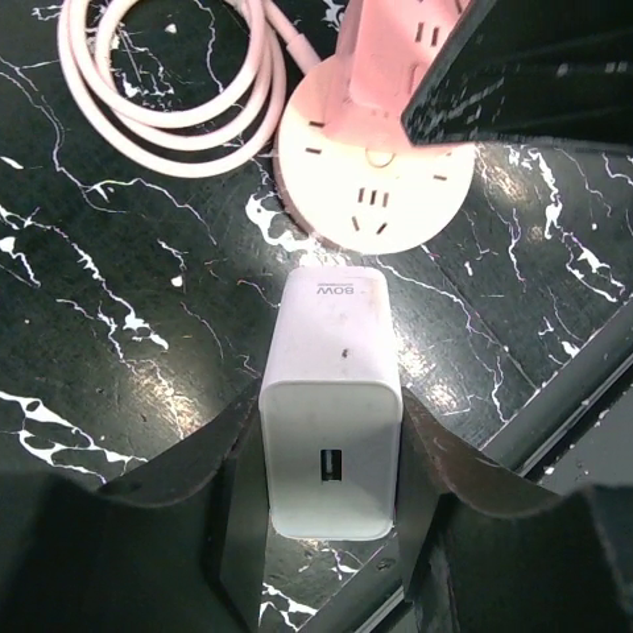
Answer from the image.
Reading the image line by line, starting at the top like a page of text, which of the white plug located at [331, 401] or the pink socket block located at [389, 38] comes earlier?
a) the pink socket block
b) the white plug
a
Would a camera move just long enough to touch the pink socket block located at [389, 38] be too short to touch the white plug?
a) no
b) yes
a
